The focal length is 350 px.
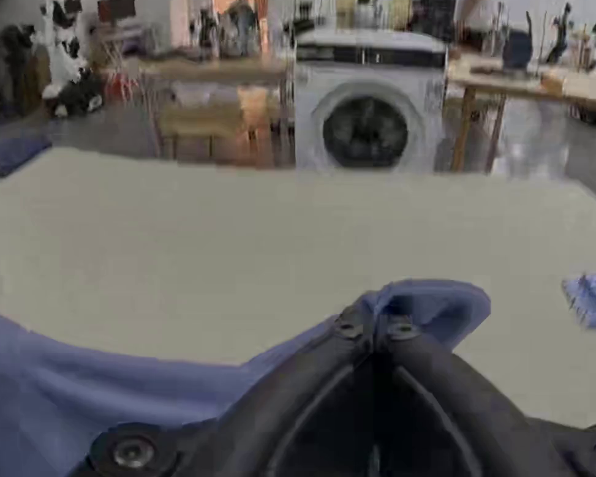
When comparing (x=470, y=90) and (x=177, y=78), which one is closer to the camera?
(x=470, y=90)

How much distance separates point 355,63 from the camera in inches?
46.16

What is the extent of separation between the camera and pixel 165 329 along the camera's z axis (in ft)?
1.693

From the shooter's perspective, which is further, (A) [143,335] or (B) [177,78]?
(B) [177,78]

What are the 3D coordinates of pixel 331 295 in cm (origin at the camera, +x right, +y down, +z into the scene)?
(5.2, 9.3, 56.3)

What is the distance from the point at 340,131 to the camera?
4.610 ft

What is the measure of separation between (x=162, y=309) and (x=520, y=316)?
57.0 centimetres

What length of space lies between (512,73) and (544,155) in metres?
1.471

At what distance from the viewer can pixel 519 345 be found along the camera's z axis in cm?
43.4

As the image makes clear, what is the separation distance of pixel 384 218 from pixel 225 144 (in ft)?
6.704

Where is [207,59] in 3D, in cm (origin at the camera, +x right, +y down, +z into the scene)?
(-45.7, -80.4, 146.6)

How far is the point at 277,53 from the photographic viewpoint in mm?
1534

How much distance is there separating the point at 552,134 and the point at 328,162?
2852 mm

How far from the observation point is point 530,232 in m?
0.632

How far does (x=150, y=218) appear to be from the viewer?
0.755 metres

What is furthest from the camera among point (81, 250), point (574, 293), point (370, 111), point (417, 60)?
point (370, 111)

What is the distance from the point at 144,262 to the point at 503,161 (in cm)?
252.7

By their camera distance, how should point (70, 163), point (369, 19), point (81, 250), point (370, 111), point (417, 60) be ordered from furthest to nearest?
point (369, 19), point (370, 111), point (417, 60), point (70, 163), point (81, 250)

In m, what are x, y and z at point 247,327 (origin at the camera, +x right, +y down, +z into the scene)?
(-0.079, 0.134, 0.522)

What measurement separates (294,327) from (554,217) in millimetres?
637

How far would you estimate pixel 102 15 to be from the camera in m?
4.074

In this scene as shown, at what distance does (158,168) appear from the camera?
3.149 feet
